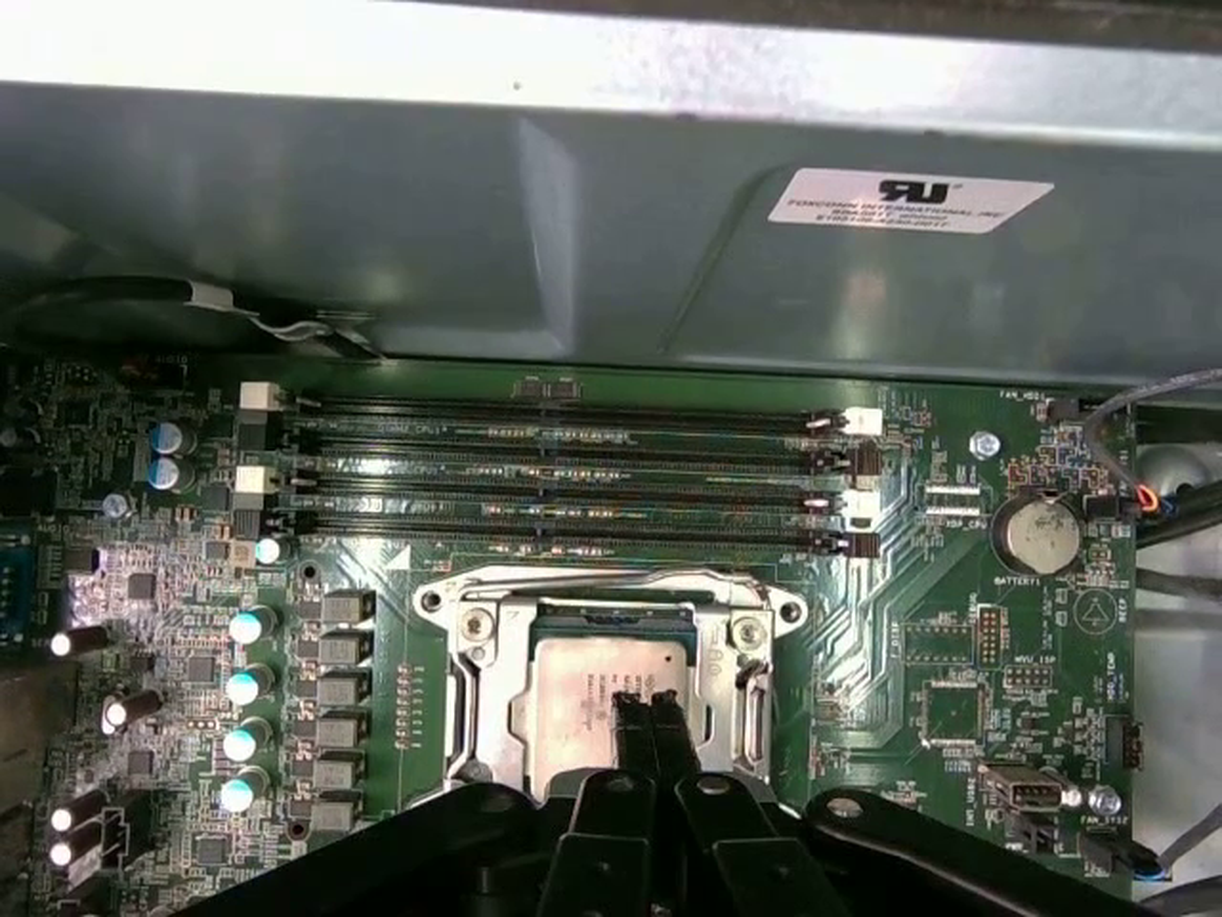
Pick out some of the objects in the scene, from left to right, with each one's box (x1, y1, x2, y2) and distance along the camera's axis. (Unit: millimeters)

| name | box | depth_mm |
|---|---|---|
| green motherboard | [0, 357, 1140, 915] | 197 |
| cylindrical capacitor | [50, 789, 107, 833] | 190 |
| cylindrical capacitor | [50, 625, 111, 657] | 185 |
| cylindrical capacitor | [50, 820, 103, 867] | 185 |
| cylindrical capacitor | [101, 493, 134, 522] | 196 |
| cylindrical capacitor | [105, 690, 162, 728] | 185 |
| cylindrical capacitor | [147, 457, 195, 493] | 191 |
| cylindrical capacitor | [149, 420, 197, 455] | 191 |
| cylindrical capacitor | [220, 766, 269, 814] | 189 |
| cylindrical capacitor | [223, 716, 273, 764] | 190 |
| cylindrical capacitor | [225, 663, 275, 705] | 190 |
| cylindrical capacitor | [229, 606, 277, 646] | 191 |
| cylindrical capacitor | [254, 537, 292, 565] | 191 |
| black RAM slot | [300, 514, 878, 558] | 198 |
| metal CPU socket bracket | [412, 565, 810, 799] | 194 |

